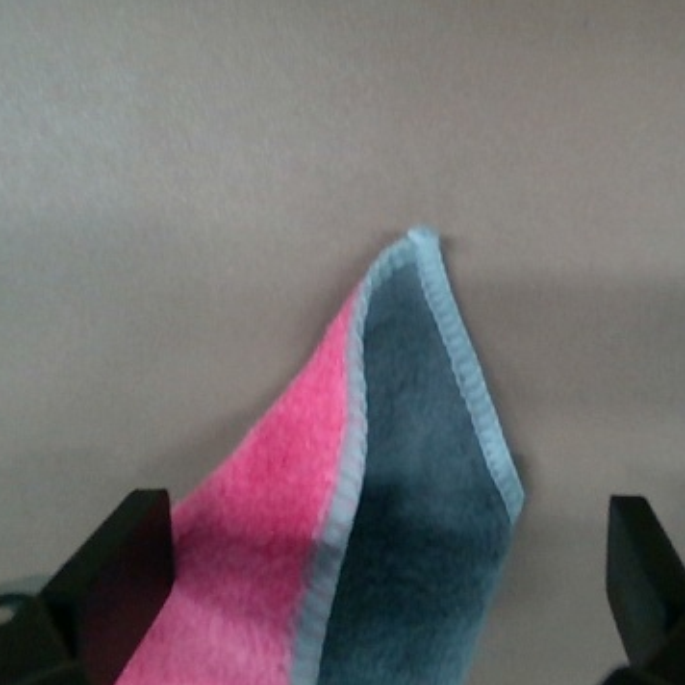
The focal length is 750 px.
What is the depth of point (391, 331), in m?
0.17
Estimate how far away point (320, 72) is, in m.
0.17
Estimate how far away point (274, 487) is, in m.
0.15
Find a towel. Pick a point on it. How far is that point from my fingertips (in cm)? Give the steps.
Where the fingertips would meet: at (396, 512), depth ≈ 16.4 cm
Towel: at (322, 593), depth ≈ 13.7 cm
Ahead = object depth − fingertip depth = 13.7 − 16.4 = -2.7 cm
Right of the fingertips ≈ -1.2 cm
Down from the fingertips ≈ 0.6 cm
Total distance = √(ahead² + right² + down²) = √((-2.7)² + (-1.2)² + 0.6²) = 3.0 cm
